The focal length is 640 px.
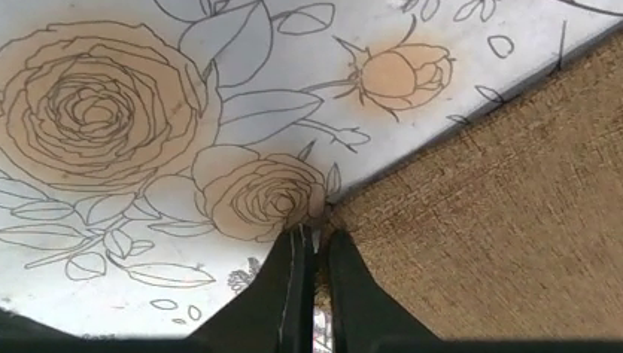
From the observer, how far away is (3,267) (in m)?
0.134

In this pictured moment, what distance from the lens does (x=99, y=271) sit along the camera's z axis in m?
0.142

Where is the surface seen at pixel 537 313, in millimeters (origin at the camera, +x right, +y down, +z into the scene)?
(73, 44, 206)

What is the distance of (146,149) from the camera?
12.1 centimetres

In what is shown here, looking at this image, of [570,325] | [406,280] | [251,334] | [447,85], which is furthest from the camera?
[570,325]

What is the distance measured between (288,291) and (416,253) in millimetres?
72

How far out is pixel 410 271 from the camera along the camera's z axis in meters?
0.170

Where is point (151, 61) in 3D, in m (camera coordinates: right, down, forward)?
(-0.027, -0.019, 0.108)

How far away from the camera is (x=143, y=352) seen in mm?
34

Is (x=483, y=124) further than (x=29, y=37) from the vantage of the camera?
Yes

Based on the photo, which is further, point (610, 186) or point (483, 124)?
point (610, 186)

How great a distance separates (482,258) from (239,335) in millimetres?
108

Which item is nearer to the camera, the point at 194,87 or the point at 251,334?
the point at 251,334

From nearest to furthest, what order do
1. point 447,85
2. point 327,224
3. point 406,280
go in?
point 447,85
point 327,224
point 406,280

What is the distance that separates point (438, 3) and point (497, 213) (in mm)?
68

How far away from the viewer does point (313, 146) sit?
13.1cm

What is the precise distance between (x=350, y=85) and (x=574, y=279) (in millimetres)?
116

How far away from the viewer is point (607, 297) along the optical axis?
0.211 m

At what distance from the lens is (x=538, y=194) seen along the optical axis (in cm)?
16.1

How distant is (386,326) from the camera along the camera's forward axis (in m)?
0.086

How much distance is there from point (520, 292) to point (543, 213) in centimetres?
3.7

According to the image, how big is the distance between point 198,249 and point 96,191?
0.029 meters

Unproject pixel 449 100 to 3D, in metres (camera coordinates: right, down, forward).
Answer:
(0.028, -0.016, 0.131)
